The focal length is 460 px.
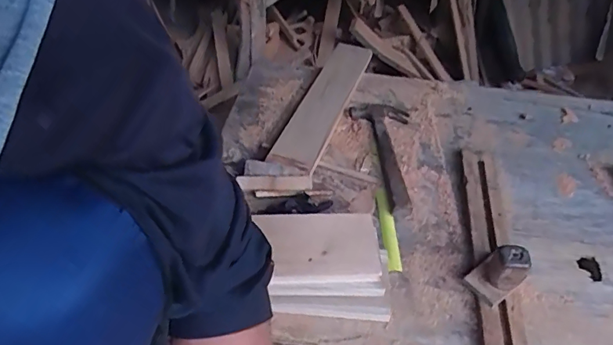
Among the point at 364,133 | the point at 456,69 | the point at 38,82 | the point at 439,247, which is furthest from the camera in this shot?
the point at 456,69

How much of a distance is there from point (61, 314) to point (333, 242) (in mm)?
469

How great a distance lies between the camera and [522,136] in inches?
35.80

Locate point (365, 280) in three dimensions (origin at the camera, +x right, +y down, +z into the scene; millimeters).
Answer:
(78, 142, 611)

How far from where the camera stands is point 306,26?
2.644 meters

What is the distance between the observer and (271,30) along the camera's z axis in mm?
2689

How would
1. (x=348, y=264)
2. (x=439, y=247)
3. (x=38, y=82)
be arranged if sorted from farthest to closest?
(x=439, y=247) → (x=348, y=264) → (x=38, y=82)

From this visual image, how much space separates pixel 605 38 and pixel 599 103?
52.86 inches

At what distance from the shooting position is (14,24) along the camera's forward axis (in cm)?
17.7

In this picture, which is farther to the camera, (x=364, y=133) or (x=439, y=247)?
(x=364, y=133)

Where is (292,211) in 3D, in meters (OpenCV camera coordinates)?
(-0.021, 0.059, 0.700)

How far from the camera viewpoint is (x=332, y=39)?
284.1 centimetres

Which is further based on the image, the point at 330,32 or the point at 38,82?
the point at 330,32

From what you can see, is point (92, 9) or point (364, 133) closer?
point (92, 9)

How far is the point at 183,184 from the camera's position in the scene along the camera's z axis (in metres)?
0.252

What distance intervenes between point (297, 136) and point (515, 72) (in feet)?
6.336

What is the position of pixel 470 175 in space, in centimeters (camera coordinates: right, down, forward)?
(28.1, 0.4, 79.4)

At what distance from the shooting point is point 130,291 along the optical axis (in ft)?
0.732

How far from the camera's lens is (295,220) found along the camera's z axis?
2.187 feet

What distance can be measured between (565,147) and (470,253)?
1.146ft

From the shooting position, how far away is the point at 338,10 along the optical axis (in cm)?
274.5

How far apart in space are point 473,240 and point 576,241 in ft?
0.548

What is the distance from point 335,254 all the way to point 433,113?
1.532ft
